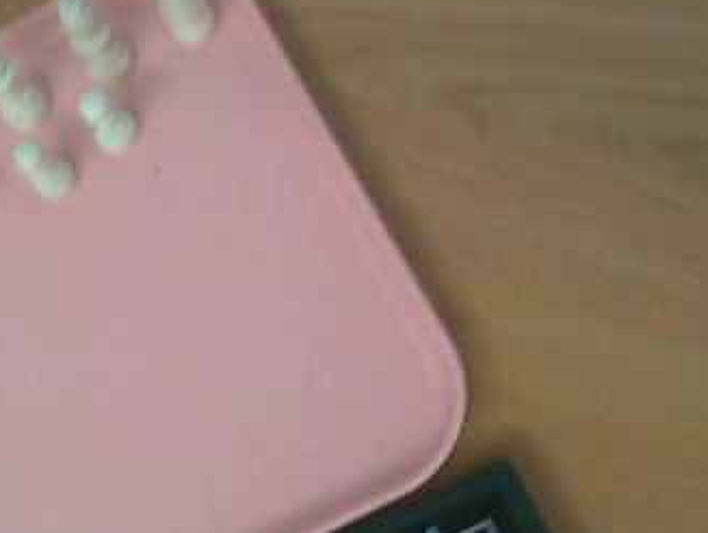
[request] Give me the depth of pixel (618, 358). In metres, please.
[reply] approximately 0.279 m
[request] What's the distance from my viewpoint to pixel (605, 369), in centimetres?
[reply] approximately 27.8 cm
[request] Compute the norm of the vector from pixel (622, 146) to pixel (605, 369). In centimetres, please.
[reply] approximately 7.5 cm
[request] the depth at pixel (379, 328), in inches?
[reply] approximately 11.2 in
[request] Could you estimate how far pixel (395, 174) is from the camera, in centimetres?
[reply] approximately 30.2 cm
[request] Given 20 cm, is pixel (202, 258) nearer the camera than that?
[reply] no
